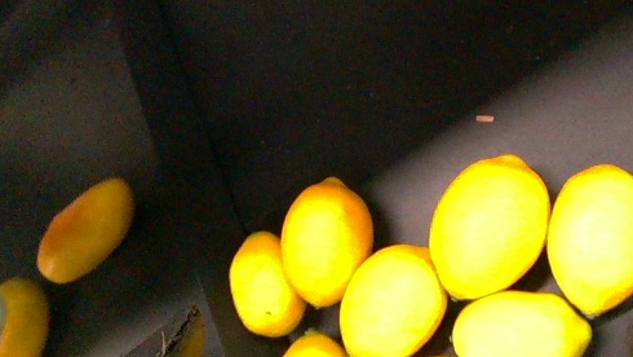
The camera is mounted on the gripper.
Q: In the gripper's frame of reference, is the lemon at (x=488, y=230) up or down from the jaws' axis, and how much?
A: The gripper should go 0.075 m down.
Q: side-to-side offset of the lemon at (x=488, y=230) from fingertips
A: My estimate is 0.053 m to the right.
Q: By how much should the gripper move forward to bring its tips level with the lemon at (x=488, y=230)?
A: The lemon at (x=488, y=230): 0.155 m.
